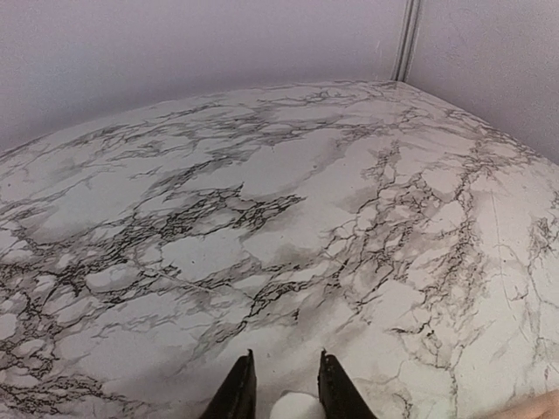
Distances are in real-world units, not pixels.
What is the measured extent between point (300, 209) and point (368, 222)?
0.06m

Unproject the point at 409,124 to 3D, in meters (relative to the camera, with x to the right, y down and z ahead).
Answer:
(0.198, -0.145, 0.428)

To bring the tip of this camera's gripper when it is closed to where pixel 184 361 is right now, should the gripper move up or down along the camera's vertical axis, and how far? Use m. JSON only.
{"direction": "down", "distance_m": 0.024}

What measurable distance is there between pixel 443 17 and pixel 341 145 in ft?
1.90

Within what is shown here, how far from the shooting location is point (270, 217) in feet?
0.75

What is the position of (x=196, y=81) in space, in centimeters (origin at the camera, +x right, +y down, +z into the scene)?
(-15.6, -23.7, 47.2)

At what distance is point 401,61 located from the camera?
69.7cm

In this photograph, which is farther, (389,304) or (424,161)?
(424,161)

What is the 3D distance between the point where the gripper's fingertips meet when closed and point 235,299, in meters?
0.08

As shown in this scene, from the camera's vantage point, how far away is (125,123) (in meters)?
0.36

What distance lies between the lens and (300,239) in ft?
0.70

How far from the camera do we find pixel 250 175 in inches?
10.81

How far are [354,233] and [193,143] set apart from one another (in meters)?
0.21

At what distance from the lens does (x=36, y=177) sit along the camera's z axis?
25.2 cm

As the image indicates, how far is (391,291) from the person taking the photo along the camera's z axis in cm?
18.1

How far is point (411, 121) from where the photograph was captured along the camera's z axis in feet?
1.45

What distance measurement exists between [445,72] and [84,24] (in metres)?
0.78

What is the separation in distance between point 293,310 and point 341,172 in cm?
16.6

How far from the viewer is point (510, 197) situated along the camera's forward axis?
29.1 cm

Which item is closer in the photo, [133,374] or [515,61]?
[133,374]

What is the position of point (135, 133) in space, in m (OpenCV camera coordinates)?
(-0.191, -0.104, 0.335)

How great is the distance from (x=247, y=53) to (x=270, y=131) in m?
0.25

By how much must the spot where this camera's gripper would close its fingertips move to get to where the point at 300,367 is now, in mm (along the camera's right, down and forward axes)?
(7, 26, 46)

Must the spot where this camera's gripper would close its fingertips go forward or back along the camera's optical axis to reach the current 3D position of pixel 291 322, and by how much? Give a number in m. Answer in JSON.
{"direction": "forward", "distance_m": 0.068}

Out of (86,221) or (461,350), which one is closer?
(461,350)

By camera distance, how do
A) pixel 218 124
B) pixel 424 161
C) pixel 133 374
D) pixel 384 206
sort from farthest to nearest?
pixel 218 124
pixel 424 161
pixel 384 206
pixel 133 374

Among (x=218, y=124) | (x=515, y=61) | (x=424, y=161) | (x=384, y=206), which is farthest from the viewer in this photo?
(x=515, y=61)
